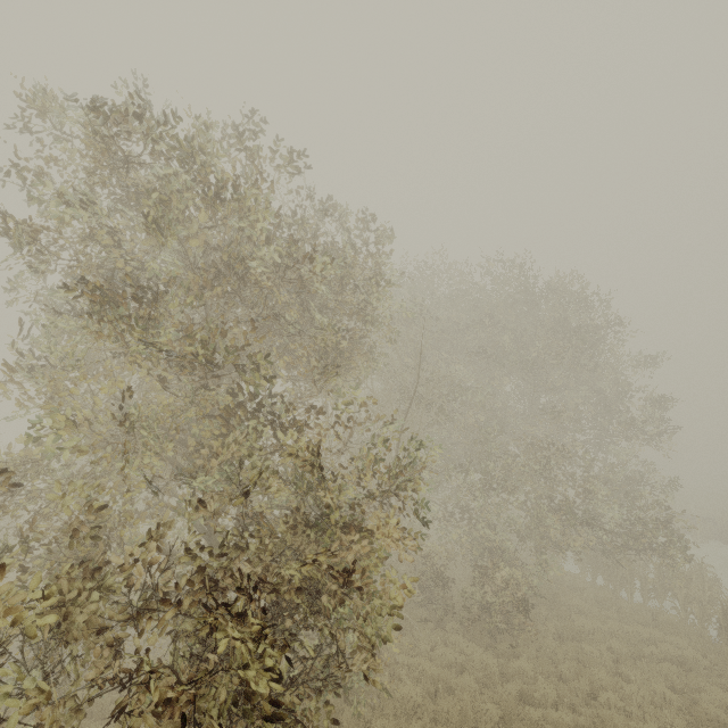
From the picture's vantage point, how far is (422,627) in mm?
12617

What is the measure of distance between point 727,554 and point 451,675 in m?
26.7

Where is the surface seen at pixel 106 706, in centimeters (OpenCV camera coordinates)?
(-613, 816, 866)

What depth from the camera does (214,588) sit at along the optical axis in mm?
4035

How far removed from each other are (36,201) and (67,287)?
1.51 metres

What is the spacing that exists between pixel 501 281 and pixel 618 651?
45.9 feet

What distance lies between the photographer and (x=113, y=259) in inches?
194

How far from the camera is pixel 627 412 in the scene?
16.8 metres

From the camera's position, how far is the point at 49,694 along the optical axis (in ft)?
8.39

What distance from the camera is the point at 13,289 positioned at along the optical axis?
685 centimetres

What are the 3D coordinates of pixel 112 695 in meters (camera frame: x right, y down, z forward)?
(-6.27, 8.25, 9.05)

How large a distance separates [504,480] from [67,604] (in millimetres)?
13612

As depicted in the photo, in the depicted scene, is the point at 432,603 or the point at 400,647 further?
the point at 432,603

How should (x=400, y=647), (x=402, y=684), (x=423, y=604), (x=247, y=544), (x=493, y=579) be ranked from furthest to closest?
1. (x=423, y=604)
2. (x=493, y=579)
3. (x=400, y=647)
4. (x=402, y=684)
5. (x=247, y=544)

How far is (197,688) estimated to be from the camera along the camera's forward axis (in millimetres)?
3533

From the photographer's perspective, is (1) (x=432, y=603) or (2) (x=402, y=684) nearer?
(2) (x=402, y=684)

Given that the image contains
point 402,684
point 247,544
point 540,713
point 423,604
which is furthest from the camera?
point 423,604

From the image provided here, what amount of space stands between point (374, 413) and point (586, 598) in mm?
12562

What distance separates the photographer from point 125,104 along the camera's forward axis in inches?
223

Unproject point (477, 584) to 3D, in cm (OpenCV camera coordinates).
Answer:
(398, 774, 1280)

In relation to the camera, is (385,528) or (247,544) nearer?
(247,544)

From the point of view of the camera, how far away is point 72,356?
4.52 m
